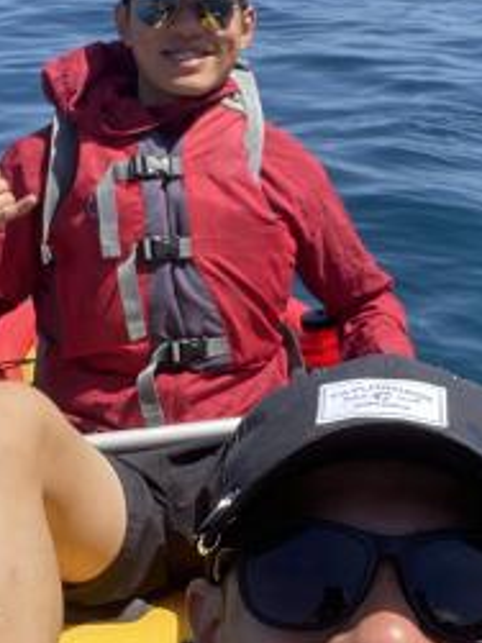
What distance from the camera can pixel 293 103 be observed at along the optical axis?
32.6 ft

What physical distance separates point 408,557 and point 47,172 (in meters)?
2.24

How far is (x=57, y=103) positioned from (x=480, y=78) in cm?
752

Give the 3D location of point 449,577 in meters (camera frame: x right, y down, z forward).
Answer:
(0.25, 0.30, 1.63)

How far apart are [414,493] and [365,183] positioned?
634cm

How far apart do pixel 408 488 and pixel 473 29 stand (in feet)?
37.8

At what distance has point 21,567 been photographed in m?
2.66

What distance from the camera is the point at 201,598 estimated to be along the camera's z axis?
184 centimetres

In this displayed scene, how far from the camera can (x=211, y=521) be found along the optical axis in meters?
1.68

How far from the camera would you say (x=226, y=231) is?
12.0 ft

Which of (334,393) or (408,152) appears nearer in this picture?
(334,393)

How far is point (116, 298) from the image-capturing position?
3.55 meters

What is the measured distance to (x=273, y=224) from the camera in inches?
146

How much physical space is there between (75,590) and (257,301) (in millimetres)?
953

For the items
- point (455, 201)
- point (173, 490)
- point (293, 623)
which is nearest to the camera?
point (293, 623)

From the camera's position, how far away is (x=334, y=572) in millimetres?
1625

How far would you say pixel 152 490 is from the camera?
3.28 meters

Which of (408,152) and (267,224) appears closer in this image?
(267,224)

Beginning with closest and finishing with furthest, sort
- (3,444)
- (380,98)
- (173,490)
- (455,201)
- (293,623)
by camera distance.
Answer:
(293,623) → (3,444) → (173,490) → (455,201) → (380,98)

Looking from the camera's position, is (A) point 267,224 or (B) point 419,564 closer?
(B) point 419,564

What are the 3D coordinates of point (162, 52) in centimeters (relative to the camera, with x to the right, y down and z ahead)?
(-20, -70, 370)

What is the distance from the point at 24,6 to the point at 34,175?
10269 mm

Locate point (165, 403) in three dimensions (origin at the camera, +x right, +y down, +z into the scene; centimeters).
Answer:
(-19, 21, 358)
